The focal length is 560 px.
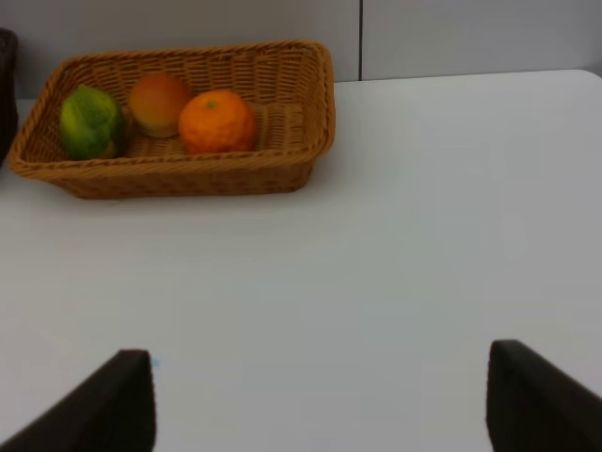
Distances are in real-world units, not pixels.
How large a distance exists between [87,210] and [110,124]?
8.7cm

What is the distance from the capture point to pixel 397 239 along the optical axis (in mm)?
500

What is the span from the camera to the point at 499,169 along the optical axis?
21.75 inches

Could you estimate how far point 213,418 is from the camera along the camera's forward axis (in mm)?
397

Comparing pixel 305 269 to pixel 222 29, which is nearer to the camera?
pixel 305 269

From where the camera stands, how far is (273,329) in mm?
444

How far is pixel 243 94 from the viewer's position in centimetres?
63.8

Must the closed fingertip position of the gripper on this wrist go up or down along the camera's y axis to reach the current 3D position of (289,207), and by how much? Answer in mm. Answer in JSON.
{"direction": "up", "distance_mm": 52}

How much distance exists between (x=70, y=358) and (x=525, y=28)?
56.1cm

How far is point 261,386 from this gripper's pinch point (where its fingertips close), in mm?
304

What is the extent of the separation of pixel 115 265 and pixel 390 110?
0.338 meters

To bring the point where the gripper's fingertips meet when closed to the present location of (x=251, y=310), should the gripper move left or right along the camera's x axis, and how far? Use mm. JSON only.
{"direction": "left", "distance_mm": 44}

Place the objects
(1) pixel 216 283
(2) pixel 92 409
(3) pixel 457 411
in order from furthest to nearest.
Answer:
1. (1) pixel 216 283
2. (3) pixel 457 411
3. (2) pixel 92 409

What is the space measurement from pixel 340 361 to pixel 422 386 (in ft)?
0.199

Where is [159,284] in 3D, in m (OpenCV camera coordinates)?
(-0.120, 0.046, 0.486)

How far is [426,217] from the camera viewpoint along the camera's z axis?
51.5 cm

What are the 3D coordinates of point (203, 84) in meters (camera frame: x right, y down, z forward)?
(-0.107, -0.163, 0.634)

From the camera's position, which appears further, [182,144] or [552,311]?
[182,144]

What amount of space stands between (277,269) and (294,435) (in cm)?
14.7

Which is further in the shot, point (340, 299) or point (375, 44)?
point (375, 44)

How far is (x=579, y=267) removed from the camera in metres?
0.462

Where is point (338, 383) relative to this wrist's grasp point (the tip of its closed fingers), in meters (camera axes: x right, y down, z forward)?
(0.023, 0.079, 0.288)

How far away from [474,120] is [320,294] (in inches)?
11.07

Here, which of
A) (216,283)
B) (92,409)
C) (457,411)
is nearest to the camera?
(92,409)

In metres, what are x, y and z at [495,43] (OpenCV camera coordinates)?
(0.219, -0.208, 0.640)

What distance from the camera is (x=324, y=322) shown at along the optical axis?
44.5 centimetres

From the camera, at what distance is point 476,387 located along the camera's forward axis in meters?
0.397
